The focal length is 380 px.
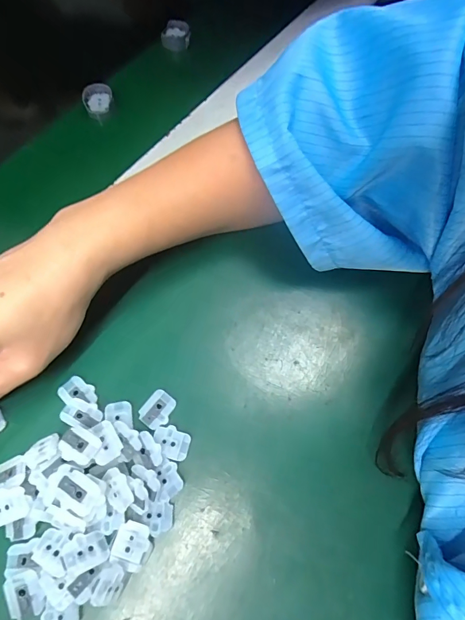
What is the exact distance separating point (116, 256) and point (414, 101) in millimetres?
171

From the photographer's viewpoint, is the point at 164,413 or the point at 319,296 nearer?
the point at 164,413

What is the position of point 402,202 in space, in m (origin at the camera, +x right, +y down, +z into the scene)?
(0.101, -0.064, 0.226)

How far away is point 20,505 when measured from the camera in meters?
0.199

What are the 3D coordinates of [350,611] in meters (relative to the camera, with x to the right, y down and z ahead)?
(0.061, 0.156, 0.195)

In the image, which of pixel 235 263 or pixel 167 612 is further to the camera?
pixel 235 263

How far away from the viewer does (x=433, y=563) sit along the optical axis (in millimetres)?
158

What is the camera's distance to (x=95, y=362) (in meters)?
0.254

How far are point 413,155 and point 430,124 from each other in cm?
1.5

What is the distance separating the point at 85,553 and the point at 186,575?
0.053m

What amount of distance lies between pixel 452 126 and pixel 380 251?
7.6 cm

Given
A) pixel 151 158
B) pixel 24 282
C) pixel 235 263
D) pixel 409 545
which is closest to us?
pixel 24 282

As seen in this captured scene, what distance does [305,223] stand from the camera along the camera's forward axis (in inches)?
8.81

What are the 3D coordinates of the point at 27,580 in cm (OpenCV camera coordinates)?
(-10.3, 13.6, 19.0)

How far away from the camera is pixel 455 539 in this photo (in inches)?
6.94

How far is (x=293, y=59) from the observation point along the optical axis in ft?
0.705

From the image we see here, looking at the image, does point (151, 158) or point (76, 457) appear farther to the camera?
point (151, 158)

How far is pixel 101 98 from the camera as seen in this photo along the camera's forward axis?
0.334 meters

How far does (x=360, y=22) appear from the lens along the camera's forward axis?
21.1 centimetres

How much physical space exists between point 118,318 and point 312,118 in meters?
0.178

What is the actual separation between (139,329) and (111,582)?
146 mm

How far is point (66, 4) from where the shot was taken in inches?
39.16

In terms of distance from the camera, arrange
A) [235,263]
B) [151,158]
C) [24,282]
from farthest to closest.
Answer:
[151,158] > [235,263] > [24,282]
